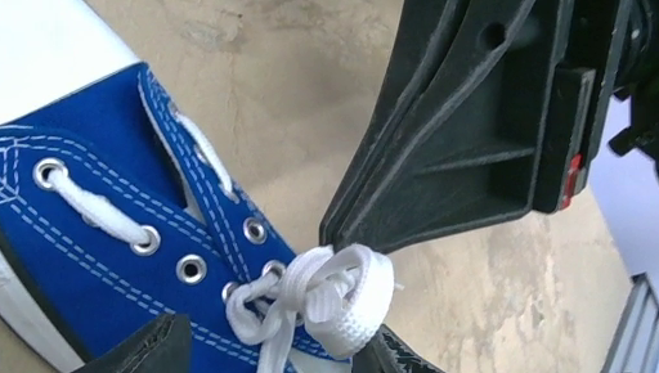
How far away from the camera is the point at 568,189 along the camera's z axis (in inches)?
7.81

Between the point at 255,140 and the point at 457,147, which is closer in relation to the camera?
the point at 457,147

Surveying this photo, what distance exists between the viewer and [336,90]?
13.77 inches

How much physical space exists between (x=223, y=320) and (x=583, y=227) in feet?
1.724

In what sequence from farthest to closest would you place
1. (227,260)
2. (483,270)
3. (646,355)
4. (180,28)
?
(646,355) > (483,270) > (180,28) > (227,260)

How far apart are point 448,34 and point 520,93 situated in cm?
3.2

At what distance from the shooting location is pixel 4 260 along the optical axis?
0.149 metres

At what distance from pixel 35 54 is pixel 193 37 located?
0.117 m

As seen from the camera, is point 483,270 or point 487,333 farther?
point 483,270

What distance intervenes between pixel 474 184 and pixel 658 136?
101 mm

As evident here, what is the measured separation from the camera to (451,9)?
0.184 m

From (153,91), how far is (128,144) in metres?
0.021

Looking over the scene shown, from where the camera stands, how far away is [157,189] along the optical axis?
18.0 cm

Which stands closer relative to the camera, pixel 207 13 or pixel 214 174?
pixel 214 174

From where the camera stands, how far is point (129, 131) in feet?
0.585

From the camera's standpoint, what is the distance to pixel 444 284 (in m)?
0.365

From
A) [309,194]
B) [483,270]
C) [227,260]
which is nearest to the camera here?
[227,260]

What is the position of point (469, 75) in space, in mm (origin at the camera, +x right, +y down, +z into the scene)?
(41, -33, 171)

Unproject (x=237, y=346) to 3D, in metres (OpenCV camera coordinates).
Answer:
(-0.030, 0.053, 0.178)

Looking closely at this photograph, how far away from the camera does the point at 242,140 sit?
27.4cm

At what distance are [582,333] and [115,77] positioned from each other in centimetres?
47.7

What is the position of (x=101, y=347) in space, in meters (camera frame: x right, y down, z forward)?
(-0.068, 0.048, 0.158)

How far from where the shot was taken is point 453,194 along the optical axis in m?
0.193
